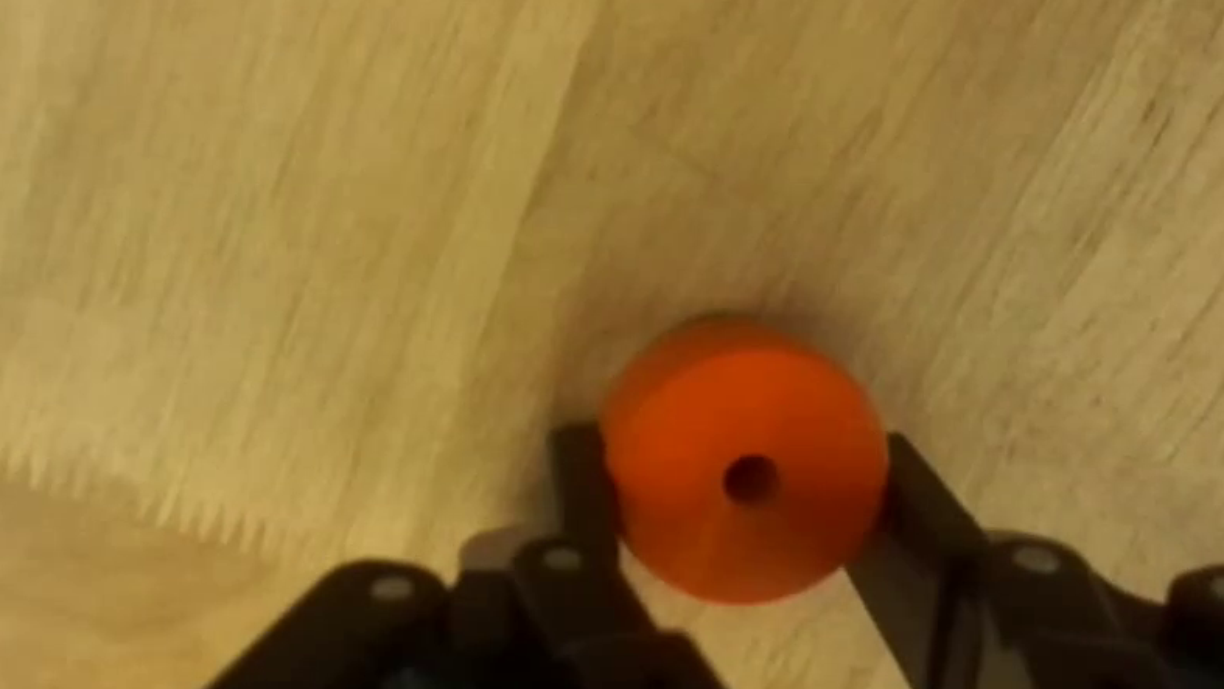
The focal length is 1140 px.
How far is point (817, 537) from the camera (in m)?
0.153
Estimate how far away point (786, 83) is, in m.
0.158
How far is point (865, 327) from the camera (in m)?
0.167
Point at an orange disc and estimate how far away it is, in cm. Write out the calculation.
Position in the image: (711, 409)
Edge pixels: (716, 314), (778, 598)
Size in pixels = sqrt((778 - 716)^2 + (598 - 314)^2) = 291 px
Physical size: about 4.0 cm
Distance = focal length * physical size / size in pixels = 1140 * 4.0 / 291 = 15.7 cm
